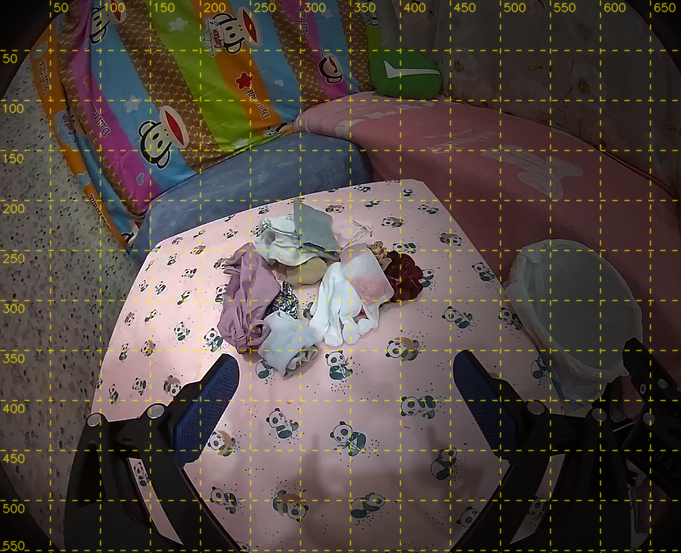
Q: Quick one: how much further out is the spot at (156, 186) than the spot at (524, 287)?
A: 46.0 cm.
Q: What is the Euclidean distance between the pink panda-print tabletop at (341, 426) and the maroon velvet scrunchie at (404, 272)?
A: 19.5 cm.
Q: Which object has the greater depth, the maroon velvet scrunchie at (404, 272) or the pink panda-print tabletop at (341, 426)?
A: The maroon velvet scrunchie.
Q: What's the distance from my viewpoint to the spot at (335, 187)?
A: 79.3 cm.
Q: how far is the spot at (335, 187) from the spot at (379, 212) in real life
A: 39.2 cm.
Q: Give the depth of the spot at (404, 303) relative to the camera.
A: 31.6 cm.
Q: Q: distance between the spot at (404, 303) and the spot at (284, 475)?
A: 23.9 cm.
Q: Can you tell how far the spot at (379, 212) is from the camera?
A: 45.2 cm.
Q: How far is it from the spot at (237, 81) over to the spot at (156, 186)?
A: 48.5 cm.
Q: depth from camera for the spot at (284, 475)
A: 19.6 cm.
